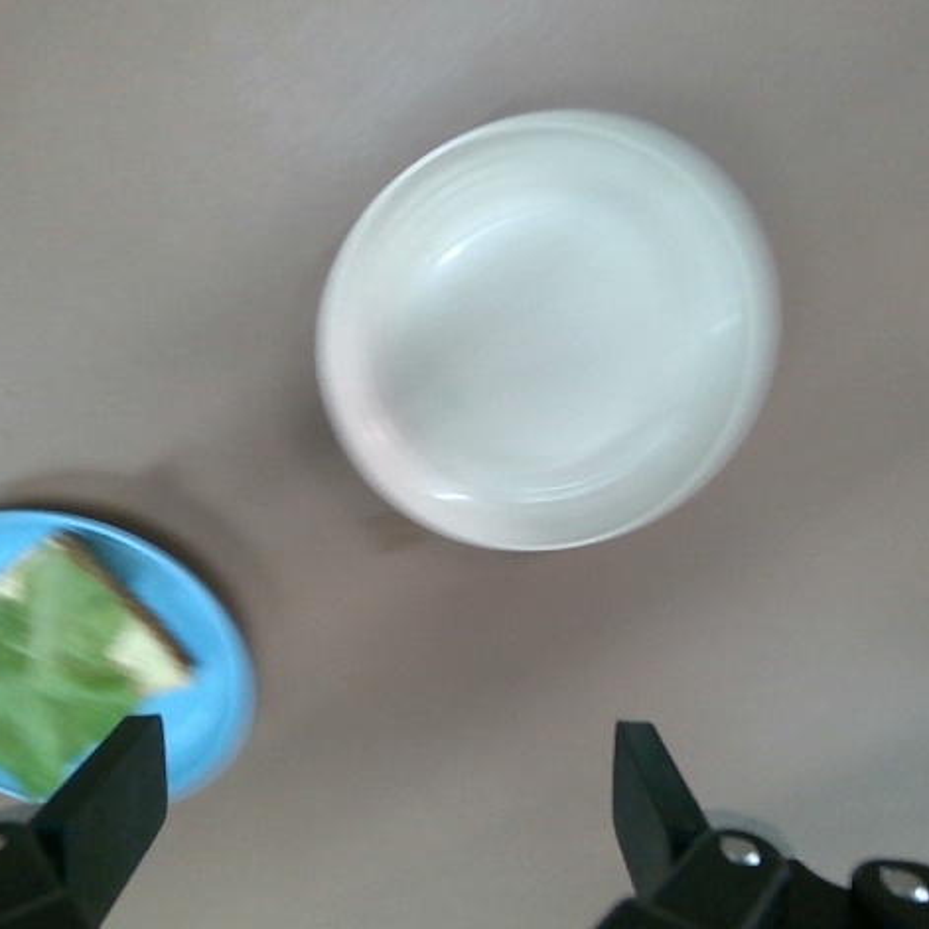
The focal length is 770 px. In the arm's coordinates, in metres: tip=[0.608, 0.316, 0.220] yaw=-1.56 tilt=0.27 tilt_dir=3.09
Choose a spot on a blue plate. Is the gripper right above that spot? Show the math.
Blue plate: at (206, 673)
Where the gripper would land: (426, 411)
Error right in the image ≈ -0.128 m
Error up in the image ≈ -0.156 m
Image right, in the arm's axes = (cos(yaw), sin(yaw)) = (cos(-1.56), sin(-1.56)) = (0.011, -1.000)
Image up, in the arm's axes = (-sin(yaw), cos(yaw)) = (1.000, 0.011)
Move = error right * image right + error up * image up = -0.128 * (0.011, -1.000) + (-0.156) * (1.000, 0.011) = (-0.157, 0.126) m
Goal = tip + move = (0.608, 0.316) + (-0.157, 0.126) = (0.451, 0.442) m
Distance to move = sqrt((-0.157)^2 + 0.126^2) = 0.201 m
Lined up (within 0.02 m)? 0.201 >= 0.02, so no
